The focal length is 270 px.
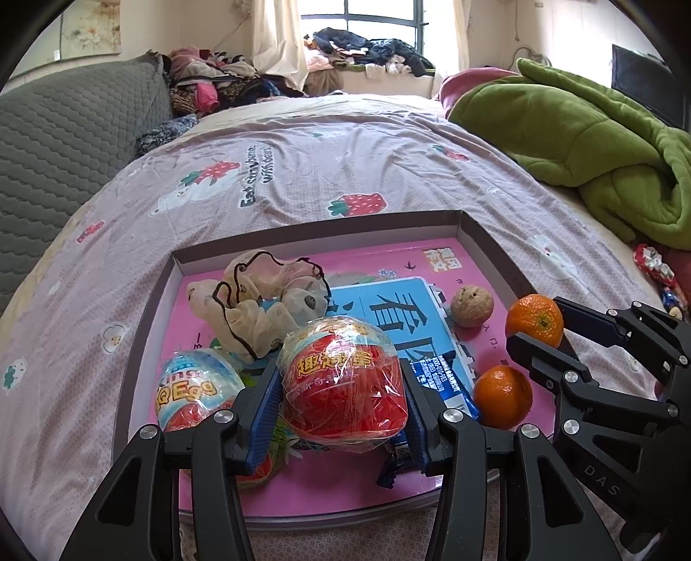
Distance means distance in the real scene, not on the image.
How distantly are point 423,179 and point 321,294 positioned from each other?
282 millimetres

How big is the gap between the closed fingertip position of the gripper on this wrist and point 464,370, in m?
0.091

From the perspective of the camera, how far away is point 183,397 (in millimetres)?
97

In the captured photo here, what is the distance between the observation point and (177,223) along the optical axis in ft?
0.995

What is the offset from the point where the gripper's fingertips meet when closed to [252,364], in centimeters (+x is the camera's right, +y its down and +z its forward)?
(-5.2, 0.6, 1.8)

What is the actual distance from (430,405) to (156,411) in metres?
0.122

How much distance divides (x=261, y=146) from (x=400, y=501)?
60.0 centimetres

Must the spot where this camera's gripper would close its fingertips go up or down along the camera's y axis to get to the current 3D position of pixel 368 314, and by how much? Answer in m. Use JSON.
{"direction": "up", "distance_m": 0.021}

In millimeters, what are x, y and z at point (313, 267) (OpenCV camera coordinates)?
(-22, -23, 209)

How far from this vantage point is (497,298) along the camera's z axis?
20.2cm

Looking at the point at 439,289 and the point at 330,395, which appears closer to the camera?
the point at 330,395

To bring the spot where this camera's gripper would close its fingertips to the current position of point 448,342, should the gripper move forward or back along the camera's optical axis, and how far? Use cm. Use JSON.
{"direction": "forward", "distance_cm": 4.8}

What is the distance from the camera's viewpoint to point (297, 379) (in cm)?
9.5

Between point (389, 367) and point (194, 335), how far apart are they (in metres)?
0.167

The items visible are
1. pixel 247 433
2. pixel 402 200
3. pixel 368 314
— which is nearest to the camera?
pixel 247 433

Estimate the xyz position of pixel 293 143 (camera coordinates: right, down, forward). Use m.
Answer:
(-0.097, -0.308, 0.472)

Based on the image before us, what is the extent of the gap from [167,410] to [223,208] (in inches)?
11.62

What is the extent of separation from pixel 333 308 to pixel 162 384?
13.4 cm

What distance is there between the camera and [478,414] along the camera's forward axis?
0.392 ft

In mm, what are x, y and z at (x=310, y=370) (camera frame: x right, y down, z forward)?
(-11, 27, 94)

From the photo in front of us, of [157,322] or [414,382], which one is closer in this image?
[414,382]

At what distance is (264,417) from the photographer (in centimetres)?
8.4

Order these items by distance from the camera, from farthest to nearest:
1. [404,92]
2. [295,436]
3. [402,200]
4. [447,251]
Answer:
[404,92] > [402,200] > [447,251] > [295,436]

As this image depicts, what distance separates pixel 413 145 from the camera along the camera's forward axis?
45.1 centimetres

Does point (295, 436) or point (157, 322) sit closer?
point (295, 436)

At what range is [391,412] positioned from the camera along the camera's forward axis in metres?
0.087

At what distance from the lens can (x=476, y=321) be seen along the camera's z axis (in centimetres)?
17.3
